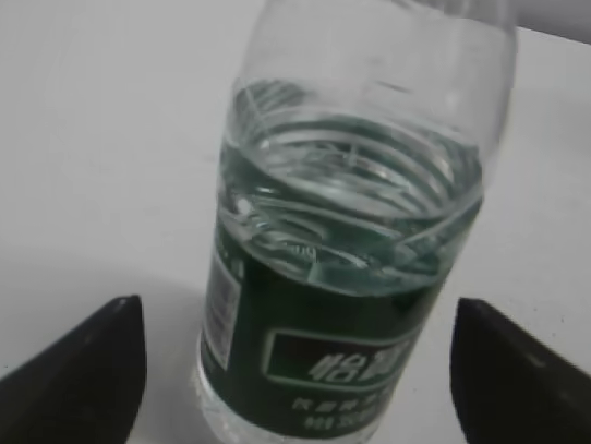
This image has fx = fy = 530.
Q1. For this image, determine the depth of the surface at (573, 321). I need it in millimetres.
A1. 219mm

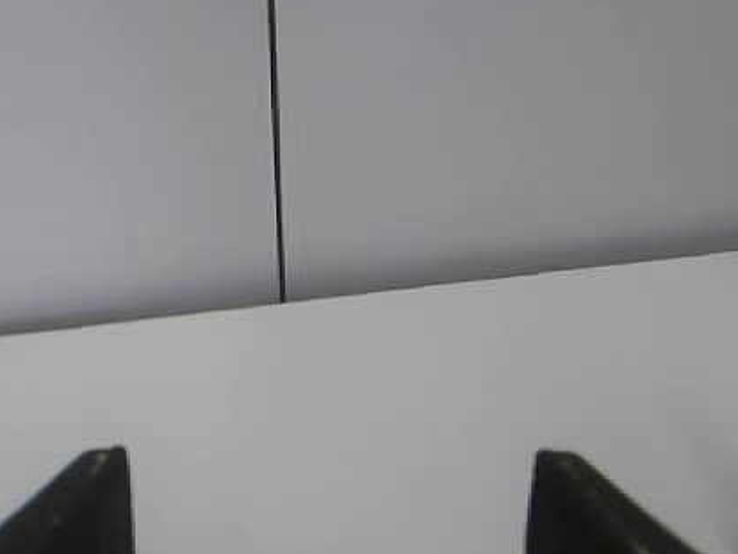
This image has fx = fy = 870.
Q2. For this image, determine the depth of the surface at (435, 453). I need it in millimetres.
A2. 542mm

